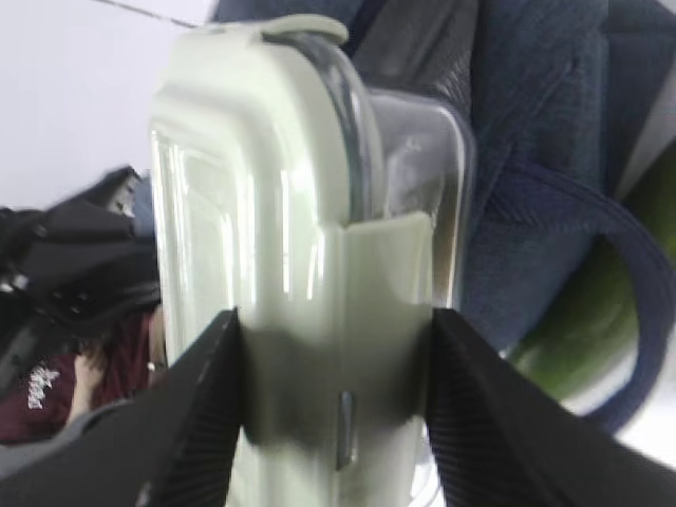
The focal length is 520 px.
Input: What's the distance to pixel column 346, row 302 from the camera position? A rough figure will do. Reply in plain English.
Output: Approximately 93mm.
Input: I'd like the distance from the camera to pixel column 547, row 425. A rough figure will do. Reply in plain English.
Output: It's about 74mm away.
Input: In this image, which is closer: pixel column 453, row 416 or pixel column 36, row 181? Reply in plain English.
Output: Pixel column 453, row 416, by the look of it.
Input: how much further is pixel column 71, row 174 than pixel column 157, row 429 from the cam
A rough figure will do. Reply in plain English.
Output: Pixel column 71, row 174 sits 1100mm further back.
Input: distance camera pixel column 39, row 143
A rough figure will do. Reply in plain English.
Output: It's about 1141mm away.
